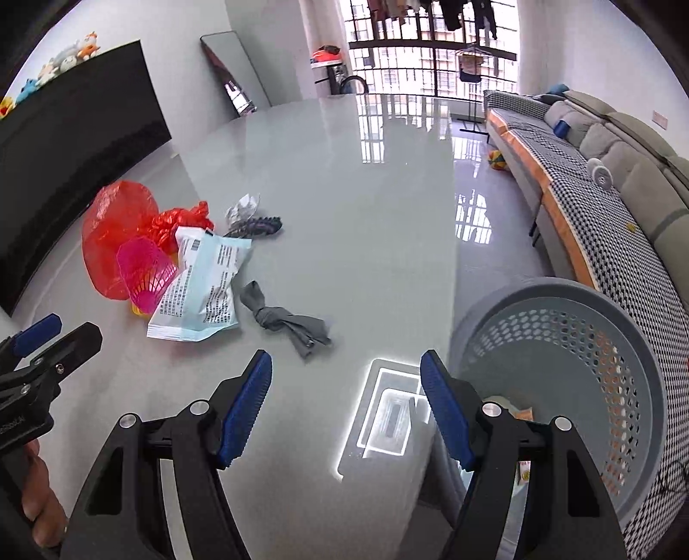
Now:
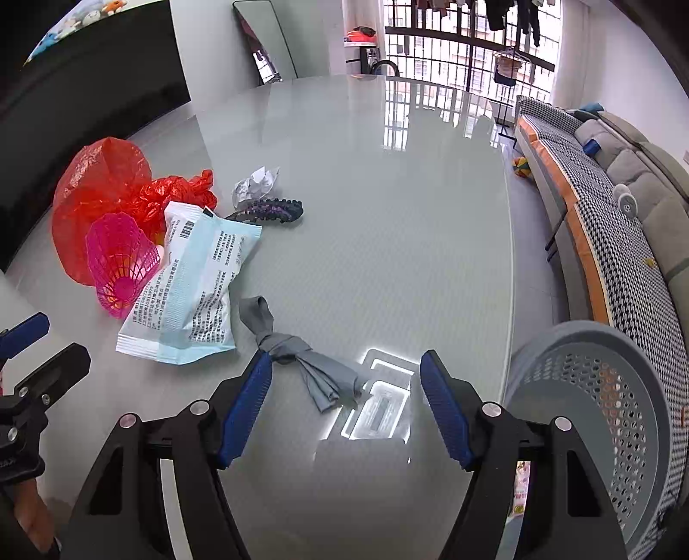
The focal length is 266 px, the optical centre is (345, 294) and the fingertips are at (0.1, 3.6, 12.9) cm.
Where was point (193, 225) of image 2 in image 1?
[199, 241]
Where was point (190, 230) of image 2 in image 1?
[197, 245]
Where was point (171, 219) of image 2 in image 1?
[182, 239]
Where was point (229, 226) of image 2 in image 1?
[226, 241]
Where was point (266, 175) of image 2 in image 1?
[251, 200]
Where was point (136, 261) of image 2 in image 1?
[155, 275]
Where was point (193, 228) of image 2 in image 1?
[199, 243]
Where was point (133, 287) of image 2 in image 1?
[153, 297]
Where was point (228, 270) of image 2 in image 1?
[229, 270]
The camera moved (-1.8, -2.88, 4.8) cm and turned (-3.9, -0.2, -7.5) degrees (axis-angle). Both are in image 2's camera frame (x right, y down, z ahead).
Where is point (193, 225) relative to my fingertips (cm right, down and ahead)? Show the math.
Same point in image 1: (199, 241)
Lens distortion: too large to triangulate
Depth by eye ≈ 13.8 cm
Right of the camera ≈ -9.2 cm
Down from the camera ≈ -4.2 cm
From the fingertips = (right, down, depth) - fingertips = (-9.2, -4.2, 13.8) - (0.1, 3.6, 12.9) = (-9.3, -7.8, 0.9) cm
Would the fingertips close on that exact spot? no
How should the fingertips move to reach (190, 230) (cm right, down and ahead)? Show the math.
Same point in image 1: (197, 245)
Lens distortion: too large to triangulate
Depth by eye ≈ 13.5 cm
Right of the camera ≈ -9.3 cm
Down from the camera ≈ -3.8 cm
From the fingertips = (right, down, depth) - fingertips = (-9.3, -3.8, 13.5) - (0.1, 3.6, 12.9) = (-9.4, -7.4, 0.6) cm
Would the fingertips close on that exact spot? no
